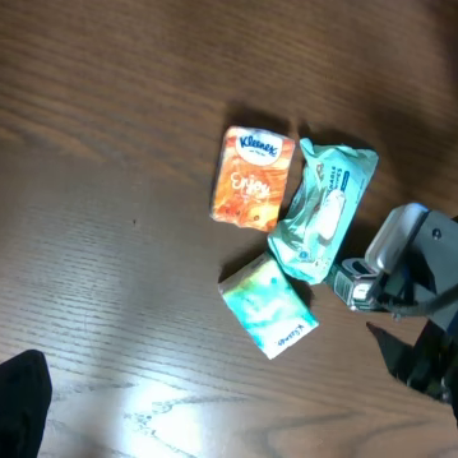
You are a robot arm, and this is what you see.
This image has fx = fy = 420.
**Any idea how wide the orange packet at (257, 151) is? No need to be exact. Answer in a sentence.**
The span of the orange packet at (257, 151) from edge to edge is 0.05 metres.

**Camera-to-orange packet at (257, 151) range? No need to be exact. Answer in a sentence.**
The distance from the camera to the orange packet at (257, 151) is 0.31 metres.

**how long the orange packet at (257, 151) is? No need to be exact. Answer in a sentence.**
The maximum extent of the orange packet at (257, 151) is roughly 0.08 metres.

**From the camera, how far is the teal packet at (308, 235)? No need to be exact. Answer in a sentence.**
From the lens, the teal packet at (308, 235) is about 0.33 metres away.

